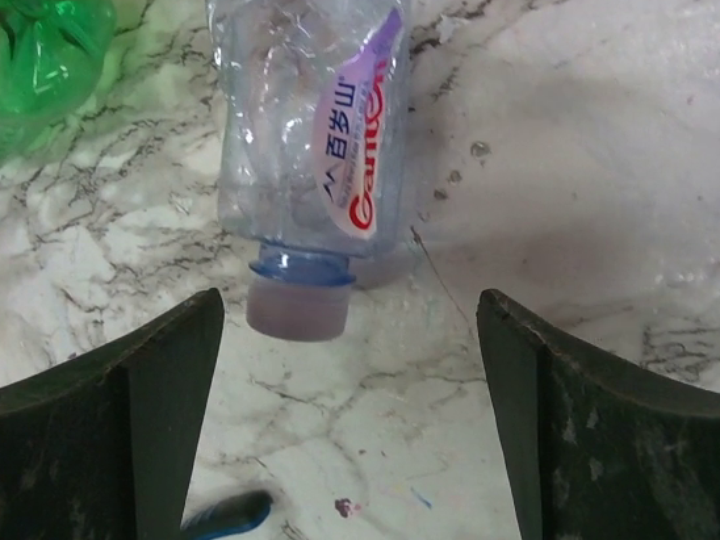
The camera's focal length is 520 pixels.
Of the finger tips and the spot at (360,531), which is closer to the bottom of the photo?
the spot at (360,531)
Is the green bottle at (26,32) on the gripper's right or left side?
left
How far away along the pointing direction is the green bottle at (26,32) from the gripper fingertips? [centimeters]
6.3
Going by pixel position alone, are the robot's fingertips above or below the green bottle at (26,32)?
below
